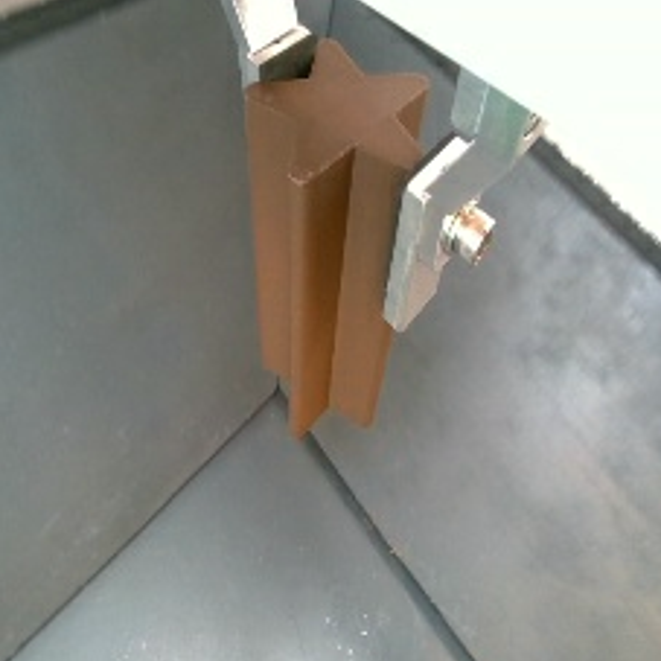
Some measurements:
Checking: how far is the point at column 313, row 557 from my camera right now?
12.1in.
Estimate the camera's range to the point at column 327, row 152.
Close to 4.7in.
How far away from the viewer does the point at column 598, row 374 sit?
I'd estimate 10.5in.
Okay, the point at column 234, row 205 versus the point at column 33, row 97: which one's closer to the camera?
The point at column 33, row 97 is closer to the camera.
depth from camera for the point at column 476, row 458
The camera is 11.4in from the point at column 476, row 458.
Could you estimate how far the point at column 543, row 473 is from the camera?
The point at column 543, row 473 sits about 10.9in away.
